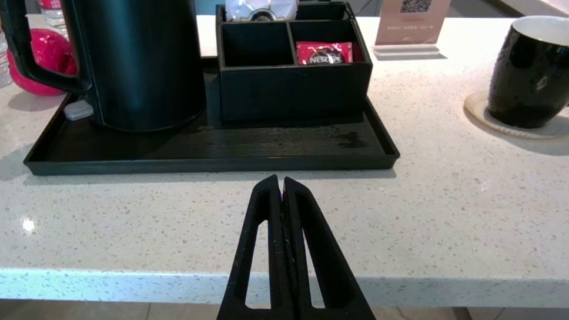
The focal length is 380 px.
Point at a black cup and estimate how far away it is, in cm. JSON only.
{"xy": [541, 70], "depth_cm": 38.1}
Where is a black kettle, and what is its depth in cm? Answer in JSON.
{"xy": [135, 58], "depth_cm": 36.2}
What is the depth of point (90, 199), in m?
0.347
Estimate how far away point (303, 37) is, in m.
0.456
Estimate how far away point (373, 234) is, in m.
0.316
